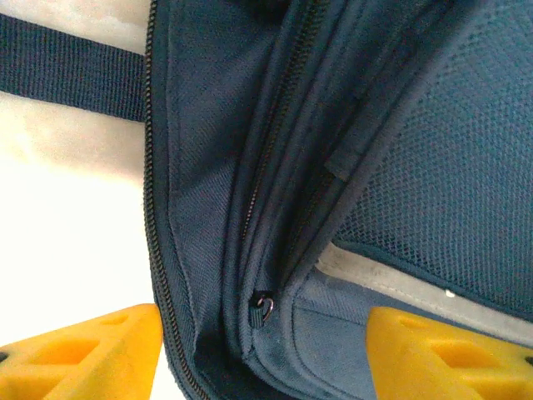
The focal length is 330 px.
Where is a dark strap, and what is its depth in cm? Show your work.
Location: (71, 71)
Edge pixels: (61, 103), (79, 38)
Apparent size = sqrt((79 - 61)^2 + (103 - 38)^2) = 67 px
Physical size ≈ 2.4 cm
Depth = focal length * physical size / apparent size = 330 * 2.4 / 67 = 11.8 cm
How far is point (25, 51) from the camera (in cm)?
11.1
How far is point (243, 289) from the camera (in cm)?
10.6
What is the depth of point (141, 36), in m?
0.122
